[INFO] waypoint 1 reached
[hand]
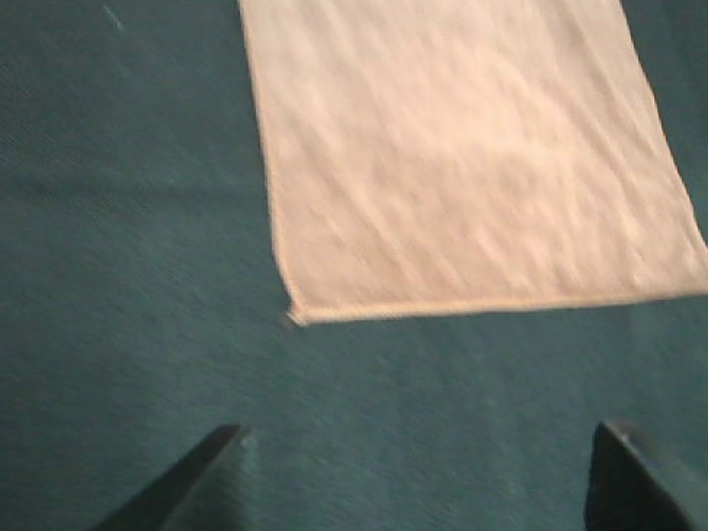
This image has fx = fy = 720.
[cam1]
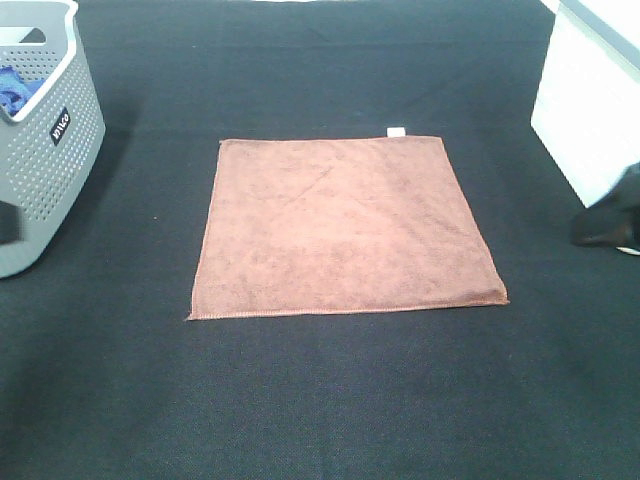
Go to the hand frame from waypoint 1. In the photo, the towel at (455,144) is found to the right of the gripper.
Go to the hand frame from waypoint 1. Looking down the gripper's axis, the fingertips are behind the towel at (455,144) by 34.8 cm.
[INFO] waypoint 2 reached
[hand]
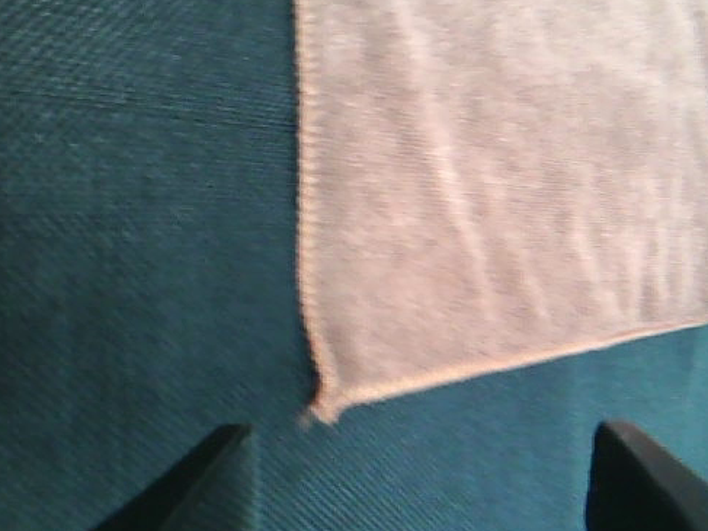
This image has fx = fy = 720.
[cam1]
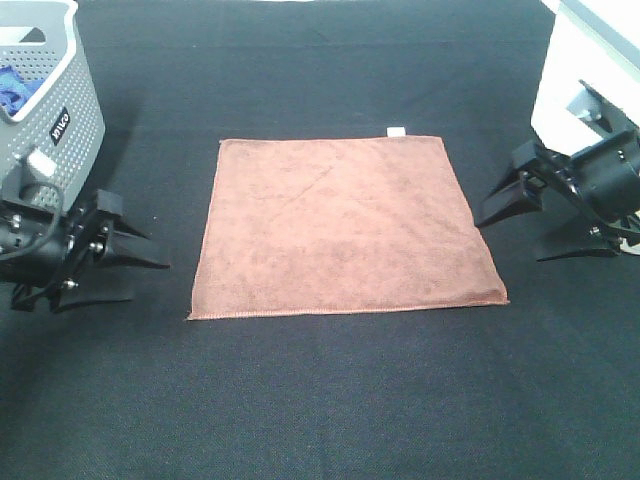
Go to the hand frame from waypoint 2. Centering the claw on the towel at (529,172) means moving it 4.0 cm to the right and 2.0 cm up.
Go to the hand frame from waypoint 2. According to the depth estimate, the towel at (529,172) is 25.5 cm from the camera.
